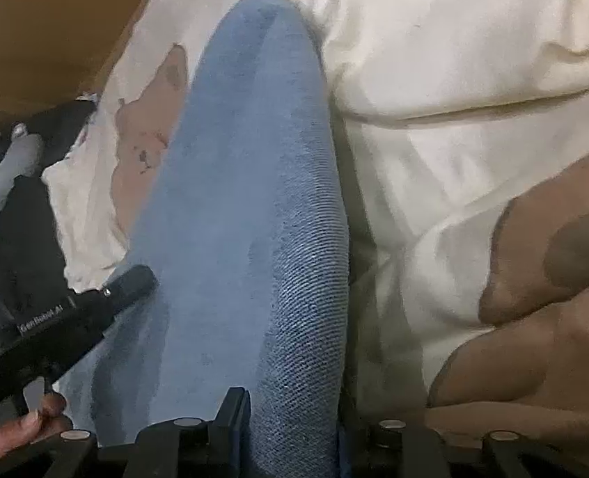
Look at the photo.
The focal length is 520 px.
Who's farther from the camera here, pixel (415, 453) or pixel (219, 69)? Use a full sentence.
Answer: Comparing pixel (219, 69) and pixel (415, 453), the more distant object is pixel (219, 69).
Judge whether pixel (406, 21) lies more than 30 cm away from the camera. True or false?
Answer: false
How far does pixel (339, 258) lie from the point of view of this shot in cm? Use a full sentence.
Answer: The range from the camera to pixel (339, 258) is 14.5 cm.
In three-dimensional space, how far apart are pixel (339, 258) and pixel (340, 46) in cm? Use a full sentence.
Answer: The straight-line distance between pixel (339, 258) and pixel (340, 46) is 10.1 cm.
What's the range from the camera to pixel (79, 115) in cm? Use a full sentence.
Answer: The z-distance from the camera to pixel (79, 115) is 79.8 cm.
